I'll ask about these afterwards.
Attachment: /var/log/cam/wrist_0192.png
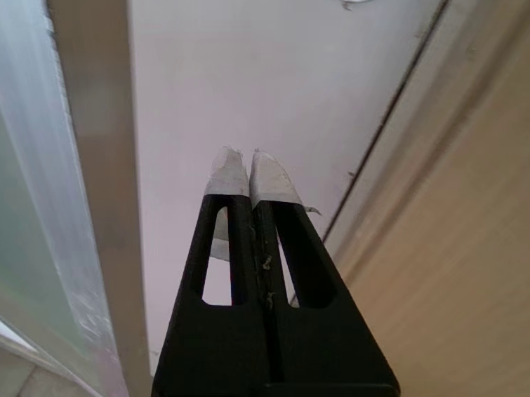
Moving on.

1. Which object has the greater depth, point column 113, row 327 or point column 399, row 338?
point column 399, row 338
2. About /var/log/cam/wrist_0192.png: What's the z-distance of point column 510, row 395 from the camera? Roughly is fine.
about 27 cm
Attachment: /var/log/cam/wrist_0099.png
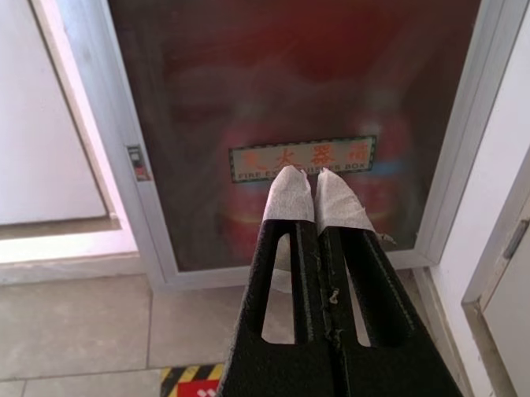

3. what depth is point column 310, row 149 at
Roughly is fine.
about 96 cm
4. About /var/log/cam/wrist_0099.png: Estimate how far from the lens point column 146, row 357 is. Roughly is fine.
about 130 cm
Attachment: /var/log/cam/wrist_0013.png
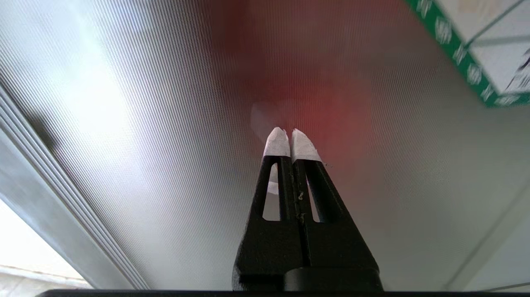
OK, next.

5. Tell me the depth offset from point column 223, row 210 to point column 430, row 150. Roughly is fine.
about -10 cm
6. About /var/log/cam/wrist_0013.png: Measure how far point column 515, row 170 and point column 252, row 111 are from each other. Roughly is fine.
about 33 cm
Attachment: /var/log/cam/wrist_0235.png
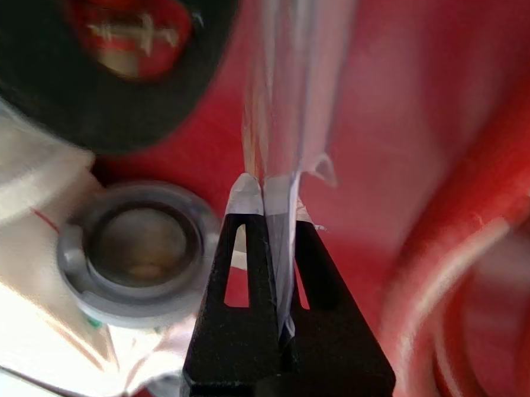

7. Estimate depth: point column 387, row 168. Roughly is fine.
about 22 cm
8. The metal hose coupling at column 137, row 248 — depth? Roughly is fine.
about 23 cm
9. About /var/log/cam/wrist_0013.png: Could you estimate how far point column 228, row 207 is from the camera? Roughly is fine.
about 41 cm
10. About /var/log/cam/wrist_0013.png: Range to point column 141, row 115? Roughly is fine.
about 32 cm
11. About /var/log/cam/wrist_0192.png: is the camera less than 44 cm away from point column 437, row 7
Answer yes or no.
yes
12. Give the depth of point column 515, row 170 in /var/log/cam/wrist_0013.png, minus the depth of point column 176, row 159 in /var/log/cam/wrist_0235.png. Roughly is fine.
8 cm
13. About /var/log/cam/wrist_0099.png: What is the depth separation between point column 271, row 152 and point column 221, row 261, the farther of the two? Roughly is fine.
about 22 cm
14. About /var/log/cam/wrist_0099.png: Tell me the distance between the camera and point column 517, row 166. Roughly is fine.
about 85 cm
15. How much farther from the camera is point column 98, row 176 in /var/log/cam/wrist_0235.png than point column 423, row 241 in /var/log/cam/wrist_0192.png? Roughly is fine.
6 cm
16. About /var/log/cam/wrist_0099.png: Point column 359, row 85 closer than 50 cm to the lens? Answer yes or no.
no
